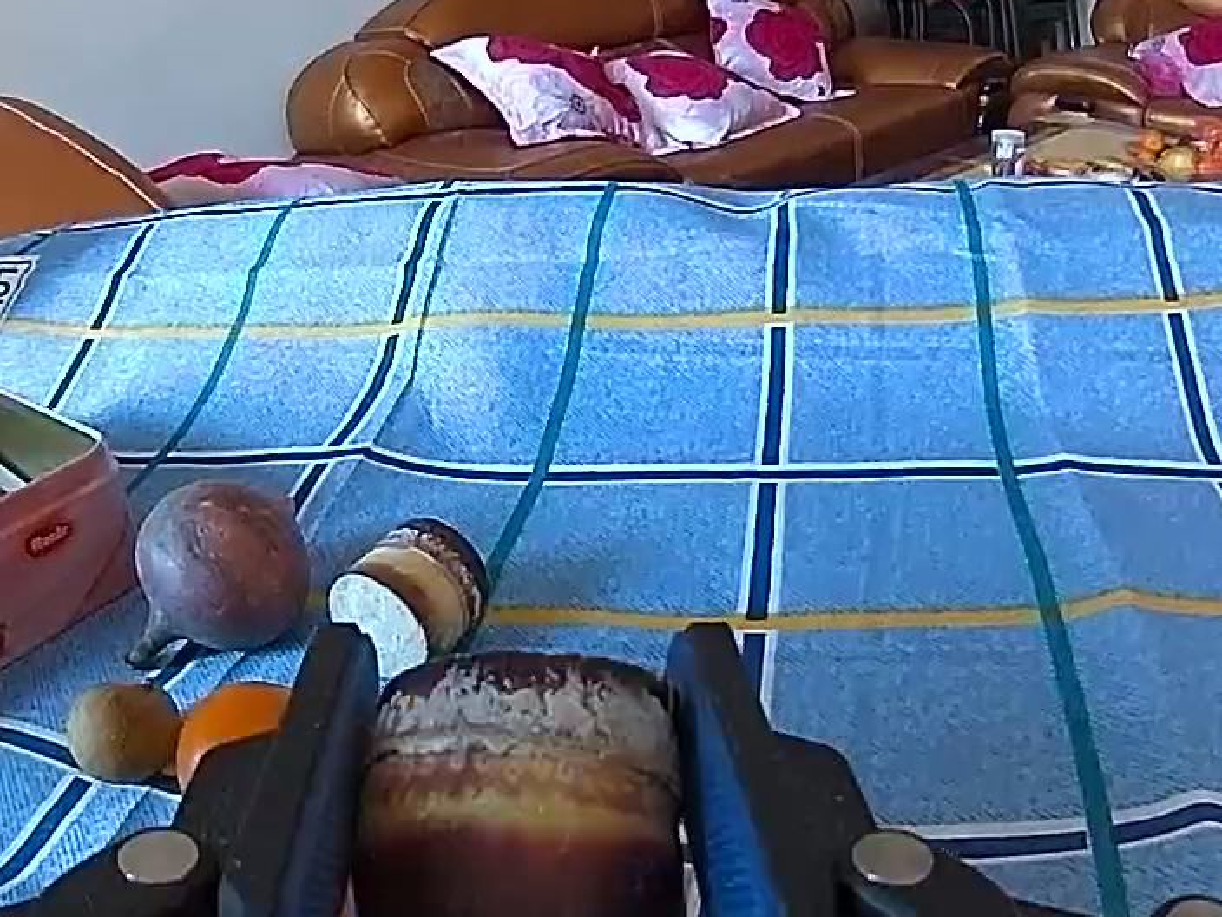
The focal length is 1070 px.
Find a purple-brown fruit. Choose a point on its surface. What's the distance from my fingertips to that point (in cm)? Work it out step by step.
Where the fingertips would meet: pixel (521, 670), depth ≈ 12.9 cm
Purple-brown fruit: pixel (216, 556), depth ≈ 26.5 cm
Forward = object depth - fingertip depth = 26.5 - 12.9 = 13.6 cm
Right of the fingertips ≈ -7.7 cm
Down from the fingertips ≈ 1.0 cm
Total distance = sqrt(forward^2 + right^2 + down^2) = sqrt(13.6^2 + (-7.7)^2 + 1.0^2) = 15.7 cm
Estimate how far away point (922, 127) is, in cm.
281.1
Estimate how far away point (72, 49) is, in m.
2.255
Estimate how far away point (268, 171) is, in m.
1.604
